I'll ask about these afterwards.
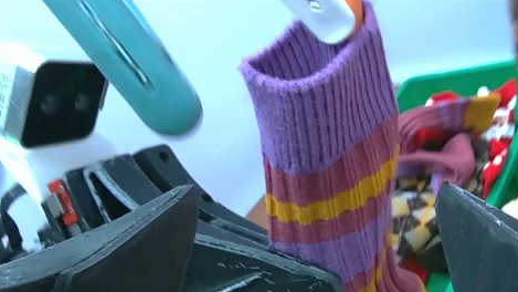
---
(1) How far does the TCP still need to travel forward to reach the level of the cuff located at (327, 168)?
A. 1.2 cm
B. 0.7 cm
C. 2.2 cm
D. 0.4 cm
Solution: C.
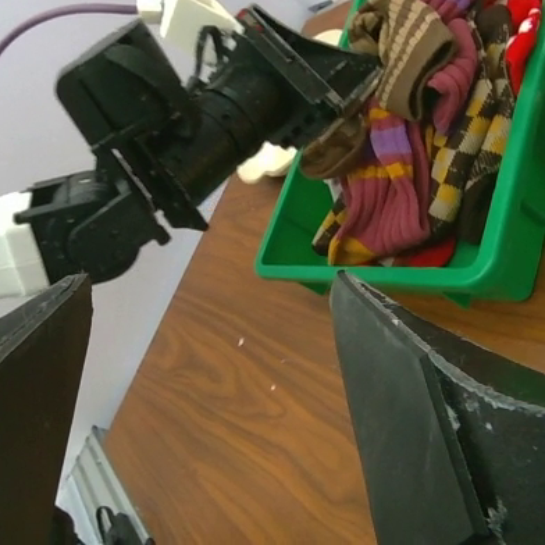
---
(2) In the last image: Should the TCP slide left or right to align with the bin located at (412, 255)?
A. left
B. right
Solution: B.
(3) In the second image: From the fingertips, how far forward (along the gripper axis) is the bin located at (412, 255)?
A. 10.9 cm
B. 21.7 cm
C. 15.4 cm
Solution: C.
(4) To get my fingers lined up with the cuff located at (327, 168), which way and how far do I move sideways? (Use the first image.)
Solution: right 0.5 cm
